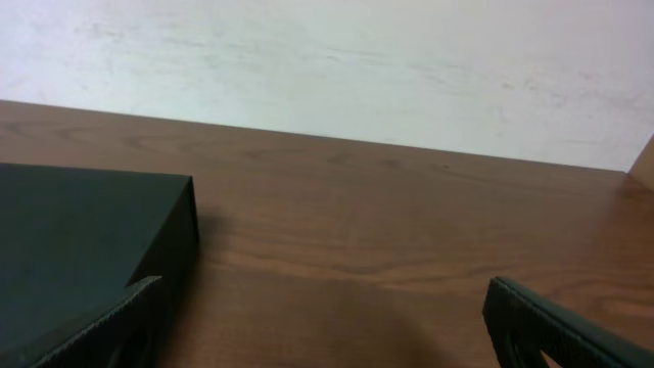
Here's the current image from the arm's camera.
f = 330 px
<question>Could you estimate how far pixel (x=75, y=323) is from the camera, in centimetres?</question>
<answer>About 6.5 centimetres</answer>
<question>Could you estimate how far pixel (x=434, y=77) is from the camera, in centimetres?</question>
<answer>About 55.4 centimetres</answer>
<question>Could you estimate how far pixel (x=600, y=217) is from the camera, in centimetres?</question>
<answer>About 47.4 centimetres</answer>
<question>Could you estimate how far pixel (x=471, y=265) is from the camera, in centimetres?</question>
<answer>About 36.2 centimetres</answer>
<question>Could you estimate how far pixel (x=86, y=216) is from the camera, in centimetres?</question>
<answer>About 24.6 centimetres</answer>
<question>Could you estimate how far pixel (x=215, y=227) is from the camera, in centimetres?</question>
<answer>About 37.4 centimetres</answer>
